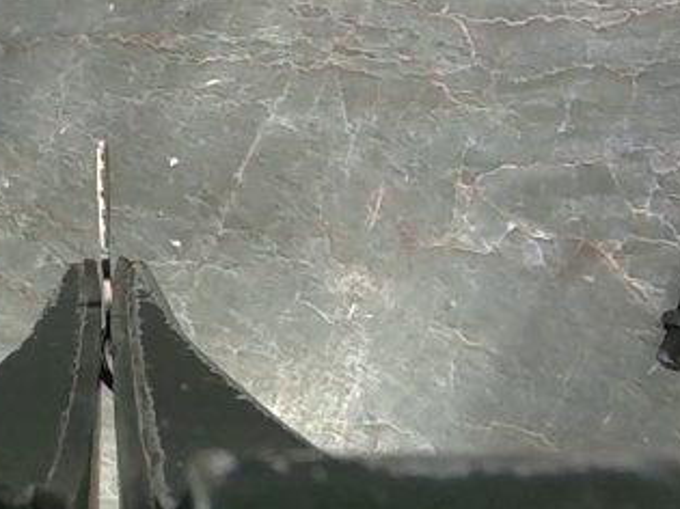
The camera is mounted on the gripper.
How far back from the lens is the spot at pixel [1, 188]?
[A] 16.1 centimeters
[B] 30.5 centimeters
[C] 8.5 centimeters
B
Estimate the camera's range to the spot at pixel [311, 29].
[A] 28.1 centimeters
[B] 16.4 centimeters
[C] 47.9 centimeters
A
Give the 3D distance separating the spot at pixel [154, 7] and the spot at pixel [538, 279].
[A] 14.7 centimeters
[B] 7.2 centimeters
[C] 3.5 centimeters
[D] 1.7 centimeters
A
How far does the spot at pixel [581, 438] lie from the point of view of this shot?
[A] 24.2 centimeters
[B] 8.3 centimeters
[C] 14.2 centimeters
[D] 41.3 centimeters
A
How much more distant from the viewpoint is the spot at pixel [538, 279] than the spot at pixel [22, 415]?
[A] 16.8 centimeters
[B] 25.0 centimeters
A
